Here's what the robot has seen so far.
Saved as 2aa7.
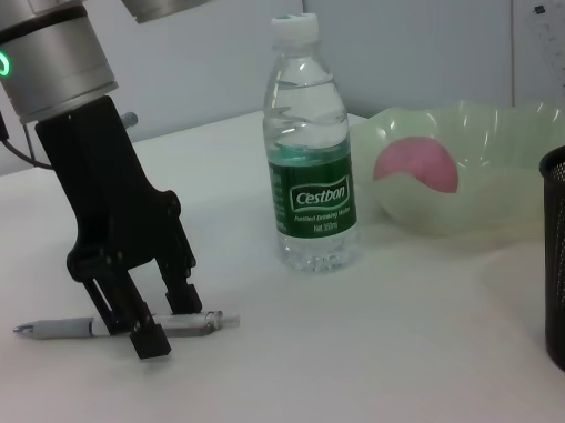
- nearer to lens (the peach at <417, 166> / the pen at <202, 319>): pen
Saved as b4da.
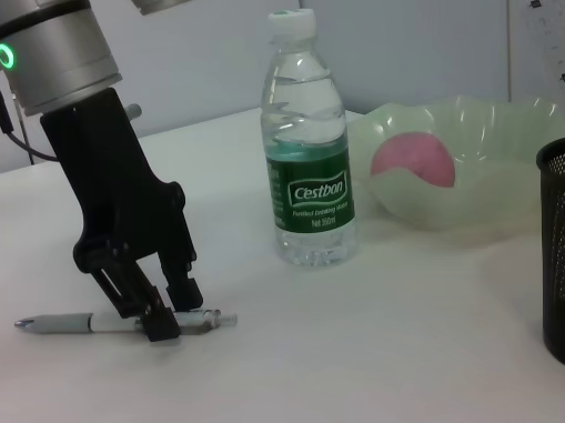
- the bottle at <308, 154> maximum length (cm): 17.8
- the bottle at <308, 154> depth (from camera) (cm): 44.8
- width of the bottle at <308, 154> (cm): 5.8
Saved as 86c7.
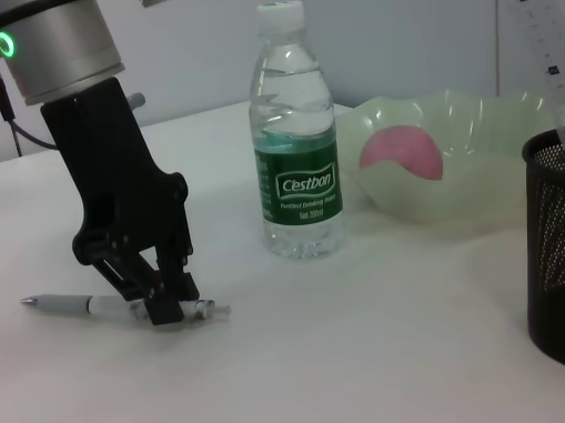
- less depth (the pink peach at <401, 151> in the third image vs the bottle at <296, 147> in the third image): bottle
